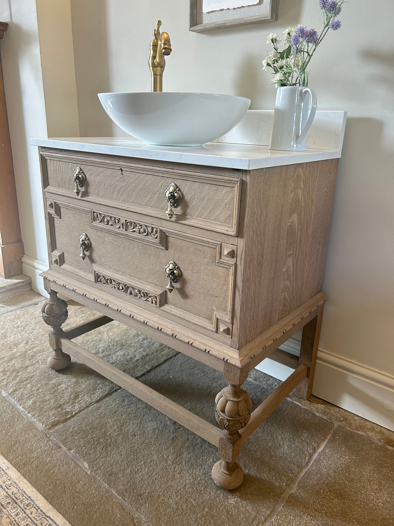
> Does the width of the wooden vanity unit exceed 1.9 m? True or false?
False.
> Work out how far the white quartz countertop is from the camera's viewpoint. (in meters) Tell me briefly.
Depth: 1.4 m.
> How long do you think the white ceramic jug is in meters? Answer in a sentence.
I'd put the white ceramic jug at 0.2 m.
> how long is the white quartz countertop
(in meters) Tell me briefly.
About 0.8 m, I think.
> The white ceramic jug less wide than 0.27 m? True or false?
True.
> What is the Euclidean distance between the white quartz countertop near (191, 154) and the carved wood moulding near (139, 317) in meters? Answer in a sentence.
I'd say 0.5 m.
